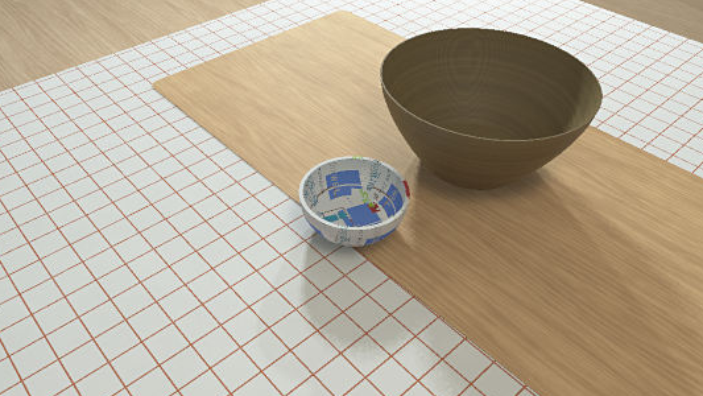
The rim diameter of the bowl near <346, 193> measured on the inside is 74 mm.
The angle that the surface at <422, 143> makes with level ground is 66 degrees.
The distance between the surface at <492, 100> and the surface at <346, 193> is 172 mm.
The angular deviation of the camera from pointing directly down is 48 degrees.
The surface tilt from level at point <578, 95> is 69 degrees.
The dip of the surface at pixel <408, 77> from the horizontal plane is 65 degrees.
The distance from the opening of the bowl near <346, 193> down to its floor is 28 mm.
